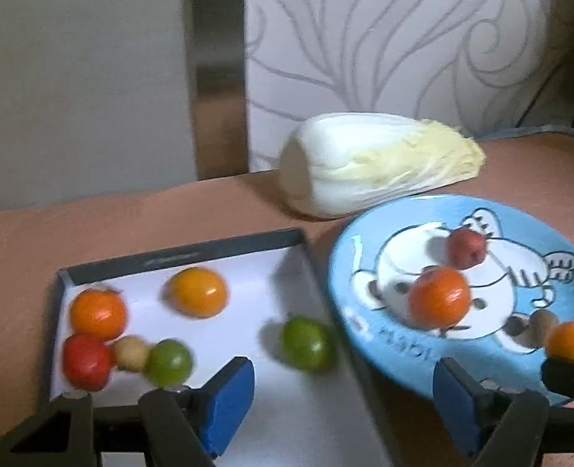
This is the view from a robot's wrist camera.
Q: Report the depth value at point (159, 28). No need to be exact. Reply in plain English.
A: Approximately 380 millimeters.
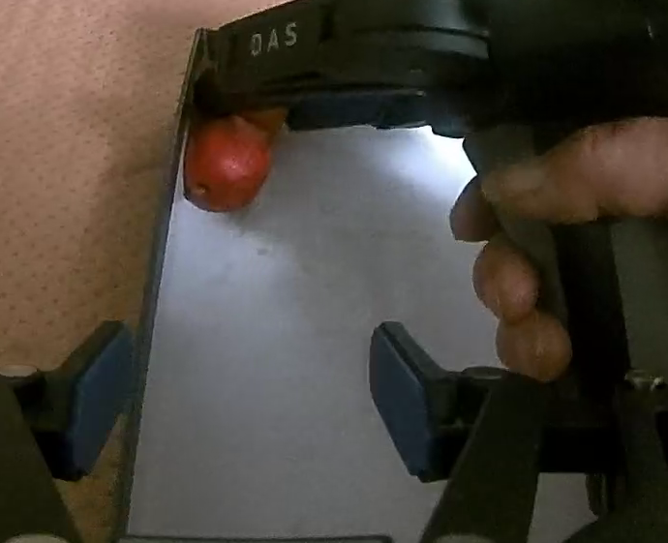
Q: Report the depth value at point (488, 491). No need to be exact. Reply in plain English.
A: Approximately 76 millimeters.
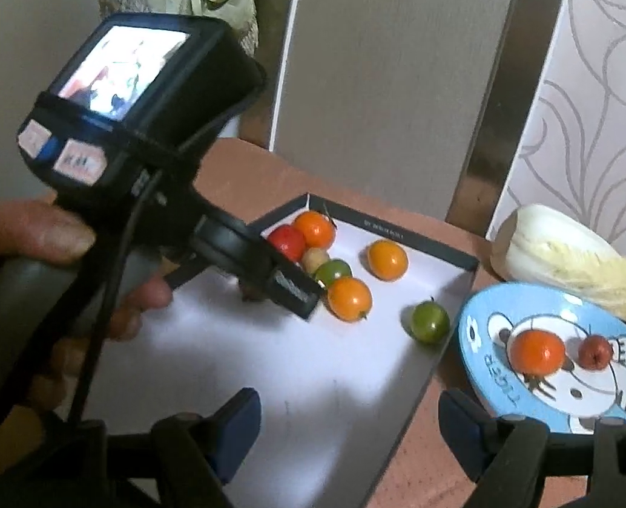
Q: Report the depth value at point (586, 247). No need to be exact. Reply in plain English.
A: Approximately 358 millimeters.
